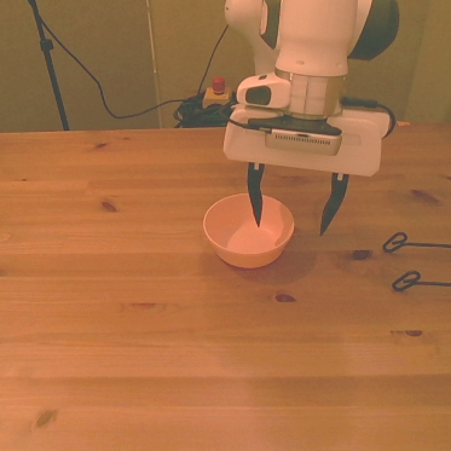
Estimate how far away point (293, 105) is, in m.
0.565
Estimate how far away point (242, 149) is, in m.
0.623
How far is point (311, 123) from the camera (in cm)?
57.9
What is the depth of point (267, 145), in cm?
61.3
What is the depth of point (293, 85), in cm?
55.7
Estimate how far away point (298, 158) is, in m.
0.611
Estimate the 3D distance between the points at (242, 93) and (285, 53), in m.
0.069
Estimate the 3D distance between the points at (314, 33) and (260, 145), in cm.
15.7
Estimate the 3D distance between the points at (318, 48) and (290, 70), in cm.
3.9
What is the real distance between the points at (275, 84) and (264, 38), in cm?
8.1
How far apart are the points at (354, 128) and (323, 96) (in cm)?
6.3
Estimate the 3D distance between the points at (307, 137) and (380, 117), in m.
0.089
